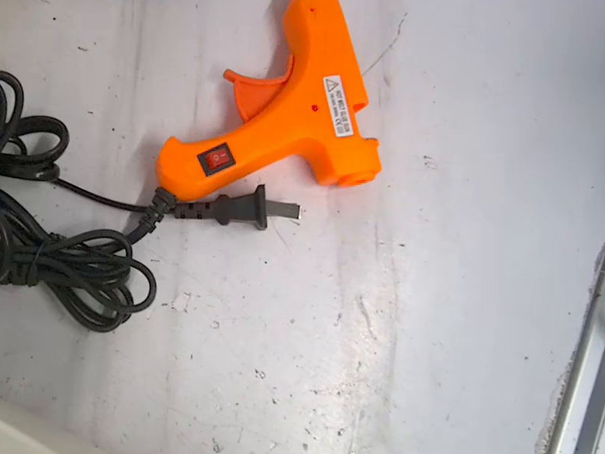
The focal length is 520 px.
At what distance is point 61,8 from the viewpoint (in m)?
0.23

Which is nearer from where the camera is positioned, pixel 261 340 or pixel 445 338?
pixel 261 340

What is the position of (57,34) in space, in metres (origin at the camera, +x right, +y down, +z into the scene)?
(-0.117, -0.088, 0.231)

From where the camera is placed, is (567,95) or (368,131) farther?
(567,95)

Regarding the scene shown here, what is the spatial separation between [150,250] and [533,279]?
195 mm

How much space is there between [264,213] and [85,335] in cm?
9.6

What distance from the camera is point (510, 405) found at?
0.29m

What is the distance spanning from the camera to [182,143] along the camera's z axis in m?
0.23

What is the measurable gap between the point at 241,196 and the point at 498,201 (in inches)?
5.53

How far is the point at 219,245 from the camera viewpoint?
9.74 inches

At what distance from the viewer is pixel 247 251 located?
252mm

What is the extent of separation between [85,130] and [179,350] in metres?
0.11

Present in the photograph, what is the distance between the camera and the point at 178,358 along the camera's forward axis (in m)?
0.23

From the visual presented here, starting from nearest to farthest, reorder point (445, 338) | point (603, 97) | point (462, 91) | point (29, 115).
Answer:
point (29, 115)
point (445, 338)
point (462, 91)
point (603, 97)

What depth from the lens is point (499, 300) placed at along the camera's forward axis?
299 millimetres

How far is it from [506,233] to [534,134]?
0.182 ft

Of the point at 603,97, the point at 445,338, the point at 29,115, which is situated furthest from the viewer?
the point at 603,97

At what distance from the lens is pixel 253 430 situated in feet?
0.79

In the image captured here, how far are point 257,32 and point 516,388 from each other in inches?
8.17

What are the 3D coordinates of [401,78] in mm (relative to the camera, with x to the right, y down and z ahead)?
(47, -73, 300)

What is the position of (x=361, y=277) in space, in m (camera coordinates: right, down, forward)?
(0.025, 0.023, 0.272)

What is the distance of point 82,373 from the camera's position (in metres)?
0.21

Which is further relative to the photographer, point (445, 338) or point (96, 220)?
point (445, 338)
